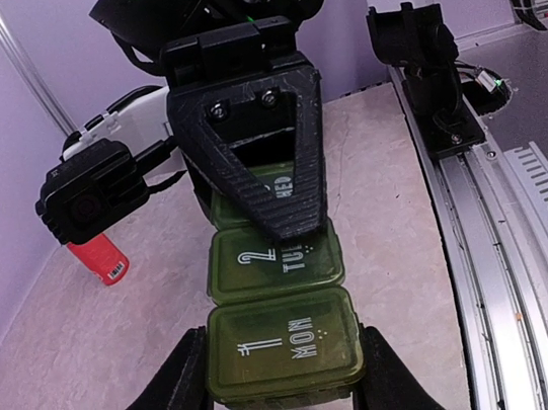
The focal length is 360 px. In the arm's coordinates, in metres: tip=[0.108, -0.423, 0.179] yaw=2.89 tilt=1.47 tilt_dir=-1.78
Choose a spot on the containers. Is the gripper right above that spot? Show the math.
Containers: pixel (279, 324)
Where the gripper would land: (281, 344)
Error right in the image ≈ 0.004 m
Error up in the image ≈ -0.001 m
Image right, in the arm's axes = (cos(yaw), sin(yaw)) = (cos(2.89), sin(2.89)) = (-0.969, 0.249)
Image up, in the arm's axes = (-sin(yaw), cos(yaw)) = (-0.249, -0.969)
Move = error right · image right + error up · image up = 0.004 · (-0.969, 0.249) + (-0.001) · (-0.249, -0.969) = (-0.004, 0.002) m
Target = tip + move = (0.108, -0.423) + (-0.004, 0.002) = (0.104, -0.421) m
Distance to move = √((-0.004)² + 0.002²) = 0.004 m
Lined up (within 0.02 m)? 0.004 < 0.02, so yes
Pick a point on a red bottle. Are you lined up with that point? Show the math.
Red bottle: pixel (99, 259)
Where the gripper would land: (281, 344)
Error right in the image ≈ -0.324 m
Error up in the image ≈ 0.251 m
Image right, in the arm's axes = (cos(yaw), sin(yaw)) = (cos(2.89), sin(2.89)) = (-0.969, 0.249)
Image up, in the arm's axes = (-sin(yaw), cos(yaw)) = (-0.249, -0.969)
Move = error right · image right + error up · image up = -0.324 · (-0.969, 0.249) + 0.251 · (-0.249, -0.969) = (0.251, -0.324) m
Target = tip + move = (0.108, -0.423) + (0.251, -0.324) = (0.359, -0.747) m
Distance to move = √(0.251² + (-0.324)²) = 0.410 m
Lined up (within 0.02 m)? 0.410 ≥ 0.02, so no
